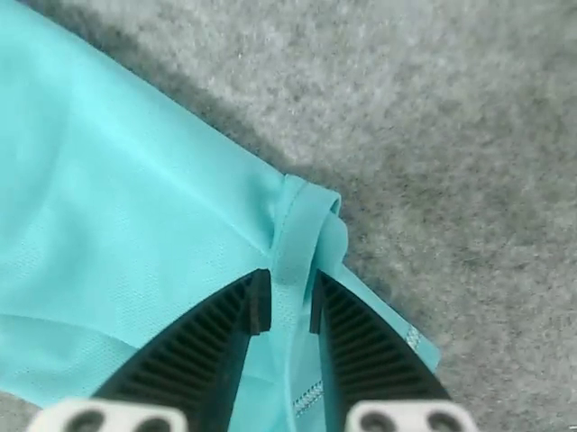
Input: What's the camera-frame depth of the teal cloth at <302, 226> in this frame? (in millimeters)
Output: Depth: 131 mm.
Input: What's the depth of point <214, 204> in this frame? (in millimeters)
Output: Depth: 133 mm.
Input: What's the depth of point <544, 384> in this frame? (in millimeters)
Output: Depth: 180 mm.
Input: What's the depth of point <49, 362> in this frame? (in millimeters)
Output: Depth: 155 mm.
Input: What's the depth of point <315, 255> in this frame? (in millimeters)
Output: Depth: 136 mm.
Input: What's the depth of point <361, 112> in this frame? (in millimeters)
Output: Depth: 136 mm.
